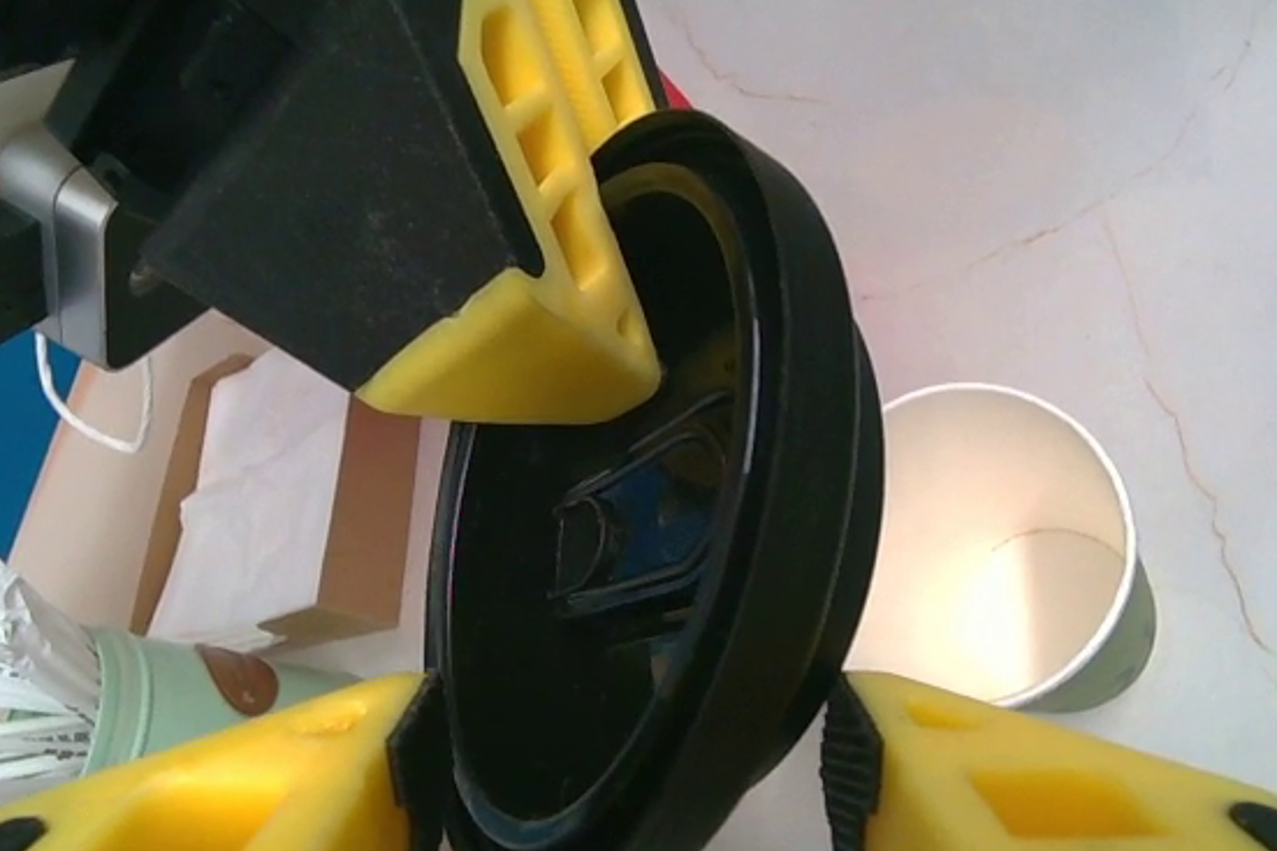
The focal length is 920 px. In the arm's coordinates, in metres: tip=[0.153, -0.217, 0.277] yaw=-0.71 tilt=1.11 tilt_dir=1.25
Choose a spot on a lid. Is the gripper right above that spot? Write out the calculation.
Lid: at (663, 592)
Spot straight below the gripper: (1175, 839)
Error right in the picture ≈ -0.006 m
Error up in the picture ≈ 0.017 m
Picture right, in the arm's axes = (cos(yaw), sin(yaw)) = (cos(-0.71), sin(-0.71)) = (0.758, -0.652)
Picture up, in the arm's axes = (-sin(yaw), cos(yaw)) = (0.652, 0.758)
Move = error right × picture right + error up × picture up = -0.006 × (0.758, -0.652) + 0.017 × (0.652, 0.758) = (0.007, 0.017) m
Goal = tip + move = (0.153, -0.217) + (0.007, 0.017) = (0.160, -0.200) m
Length of the move = √(0.007² + 0.017²) = 0.018 m
Lined up (within 0.02 m)? 0.018 < 0.02, so yes
